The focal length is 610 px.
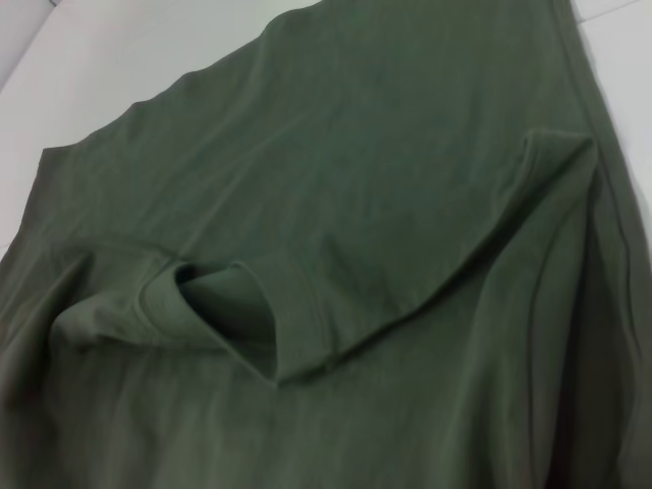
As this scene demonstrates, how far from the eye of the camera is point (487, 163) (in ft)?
0.974

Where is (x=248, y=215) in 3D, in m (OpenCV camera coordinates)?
(-0.054, -0.021, 0.396)

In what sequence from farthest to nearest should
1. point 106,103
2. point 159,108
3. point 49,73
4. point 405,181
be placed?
point 49,73 > point 106,103 > point 159,108 > point 405,181

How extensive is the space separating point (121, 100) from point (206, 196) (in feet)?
0.916

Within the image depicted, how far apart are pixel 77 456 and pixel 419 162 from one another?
25.2cm

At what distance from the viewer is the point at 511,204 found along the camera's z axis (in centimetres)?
27.2

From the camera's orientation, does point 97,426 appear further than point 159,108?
No

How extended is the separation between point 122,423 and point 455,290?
8.07 inches

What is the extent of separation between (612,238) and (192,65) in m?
0.465

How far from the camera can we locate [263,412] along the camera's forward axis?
0.959 feet

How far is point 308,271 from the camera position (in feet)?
1.076

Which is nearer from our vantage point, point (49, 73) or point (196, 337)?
point (196, 337)

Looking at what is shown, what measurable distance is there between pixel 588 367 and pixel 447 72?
0.200 m

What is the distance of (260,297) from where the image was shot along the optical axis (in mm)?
336

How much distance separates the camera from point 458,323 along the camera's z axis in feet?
0.843

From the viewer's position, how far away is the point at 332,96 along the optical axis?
0.419 m

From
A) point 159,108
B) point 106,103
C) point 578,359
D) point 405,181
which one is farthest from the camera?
point 106,103

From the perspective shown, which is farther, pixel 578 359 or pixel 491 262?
pixel 491 262

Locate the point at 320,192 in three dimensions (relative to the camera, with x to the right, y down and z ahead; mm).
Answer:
(-7, -33, 365)

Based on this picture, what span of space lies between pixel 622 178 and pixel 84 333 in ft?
1.115

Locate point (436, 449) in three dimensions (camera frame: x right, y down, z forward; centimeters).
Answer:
(3.9, 7.5, 23.0)

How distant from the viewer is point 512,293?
0.814 feet

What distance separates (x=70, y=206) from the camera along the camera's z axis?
0.563 metres
